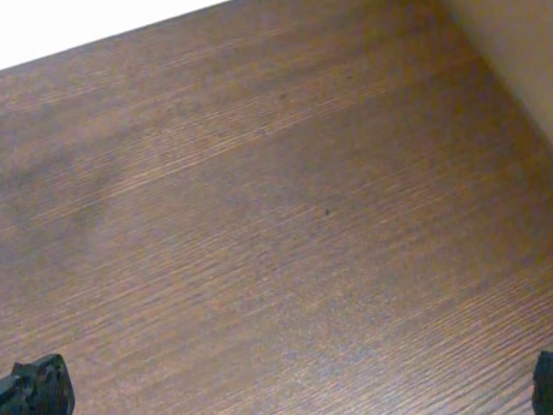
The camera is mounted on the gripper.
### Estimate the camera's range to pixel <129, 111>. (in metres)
About 0.385 m.

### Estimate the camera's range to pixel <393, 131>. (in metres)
About 0.393 m.

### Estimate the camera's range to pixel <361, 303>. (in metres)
About 0.336 m.

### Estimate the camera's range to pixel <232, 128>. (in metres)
About 0.384 m.

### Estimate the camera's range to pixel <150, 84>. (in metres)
About 0.395 m.

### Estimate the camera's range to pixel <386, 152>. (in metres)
About 0.385 m.

